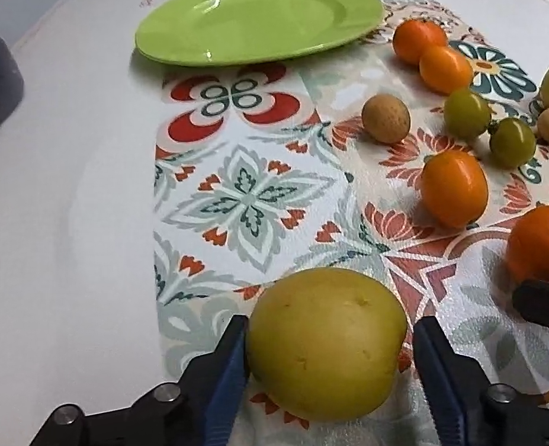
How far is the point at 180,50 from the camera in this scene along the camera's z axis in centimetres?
25.8

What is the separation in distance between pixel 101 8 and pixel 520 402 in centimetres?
60.5

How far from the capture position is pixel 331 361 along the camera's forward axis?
8.8cm

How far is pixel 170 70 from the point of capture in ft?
0.869

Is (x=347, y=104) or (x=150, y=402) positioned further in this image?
(x=347, y=104)

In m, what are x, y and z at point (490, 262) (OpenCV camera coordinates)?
(0.096, 0.018, 0.142)

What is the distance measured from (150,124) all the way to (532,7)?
0.511 meters

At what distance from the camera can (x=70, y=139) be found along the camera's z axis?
0.757ft

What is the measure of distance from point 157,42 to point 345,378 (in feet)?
0.929

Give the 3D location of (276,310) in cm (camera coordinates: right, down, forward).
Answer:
(0.0, 2.4, 10.0)

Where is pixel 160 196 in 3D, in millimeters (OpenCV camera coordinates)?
(-60, -14, 186)

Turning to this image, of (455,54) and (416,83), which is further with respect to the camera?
(416,83)

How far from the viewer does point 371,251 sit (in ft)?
0.503

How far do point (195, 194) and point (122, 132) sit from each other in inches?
3.44

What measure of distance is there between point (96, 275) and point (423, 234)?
15.5 centimetres

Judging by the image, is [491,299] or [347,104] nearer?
[491,299]

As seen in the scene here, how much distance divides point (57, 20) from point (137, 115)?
0.433m

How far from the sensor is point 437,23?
0.955 ft

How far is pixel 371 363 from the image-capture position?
8.8 cm

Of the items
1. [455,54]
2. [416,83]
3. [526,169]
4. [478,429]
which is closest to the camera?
[478,429]

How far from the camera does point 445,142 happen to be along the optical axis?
189mm

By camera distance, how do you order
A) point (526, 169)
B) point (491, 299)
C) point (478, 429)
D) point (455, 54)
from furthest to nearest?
point (455, 54)
point (526, 169)
point (491, 299)
point (478, 429)

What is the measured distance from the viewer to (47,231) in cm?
18.2
